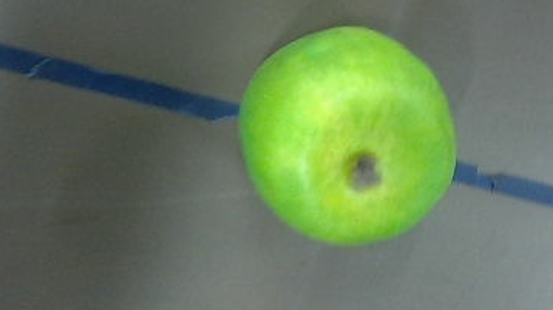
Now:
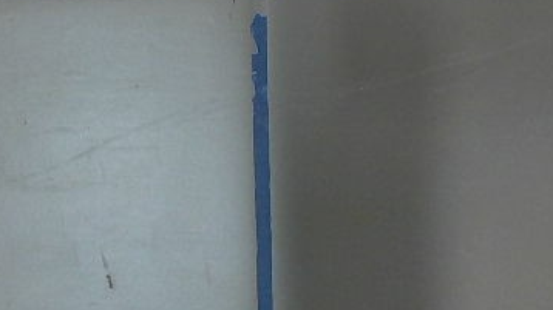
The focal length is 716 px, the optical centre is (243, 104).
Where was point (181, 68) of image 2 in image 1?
out of view
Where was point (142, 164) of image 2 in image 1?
out of view
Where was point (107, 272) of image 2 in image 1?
out of view
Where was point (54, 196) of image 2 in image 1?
out of view
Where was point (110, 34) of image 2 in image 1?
out of view
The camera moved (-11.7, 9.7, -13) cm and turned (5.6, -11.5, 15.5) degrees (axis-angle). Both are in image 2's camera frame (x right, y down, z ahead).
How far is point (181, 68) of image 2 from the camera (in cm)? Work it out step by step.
In image 1: out of view, so can't triangulate
Estimated depth ≈ 45.1 cm
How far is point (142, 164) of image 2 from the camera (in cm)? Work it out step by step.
In image 1: out of view, so can't triangulate
Estimated depth ≈ 46.1 cm
